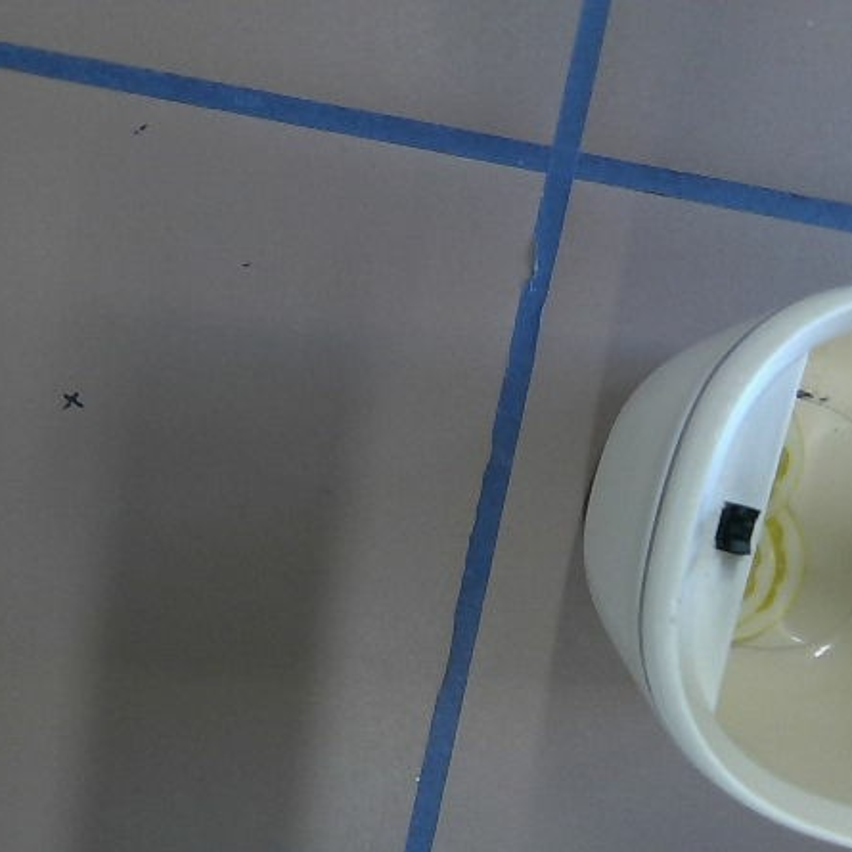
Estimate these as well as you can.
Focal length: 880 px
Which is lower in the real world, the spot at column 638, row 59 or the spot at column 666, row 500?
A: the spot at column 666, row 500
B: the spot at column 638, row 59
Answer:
B
